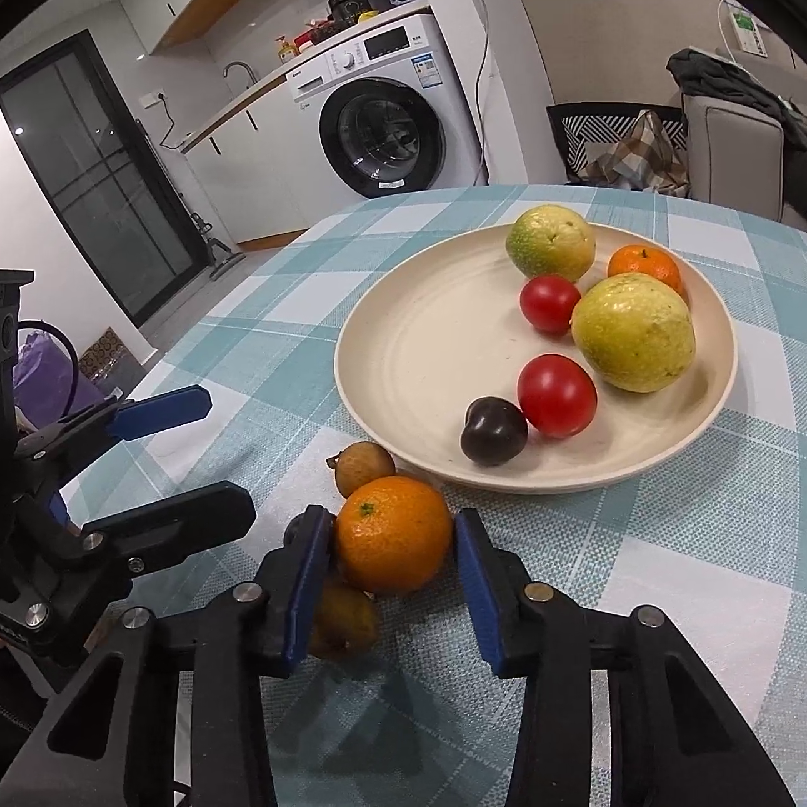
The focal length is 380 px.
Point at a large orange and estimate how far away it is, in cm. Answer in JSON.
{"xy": [395, 523], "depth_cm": 11.0}
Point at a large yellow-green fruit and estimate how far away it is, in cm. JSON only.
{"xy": [631, 325], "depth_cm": 11.1}
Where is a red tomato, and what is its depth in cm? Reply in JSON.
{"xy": [555, 390], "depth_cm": 12.3}
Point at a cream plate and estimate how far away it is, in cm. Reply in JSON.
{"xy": [437, 337], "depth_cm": 20.7}
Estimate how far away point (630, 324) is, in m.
0.11
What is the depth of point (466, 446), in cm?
13.8
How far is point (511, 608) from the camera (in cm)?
7.4
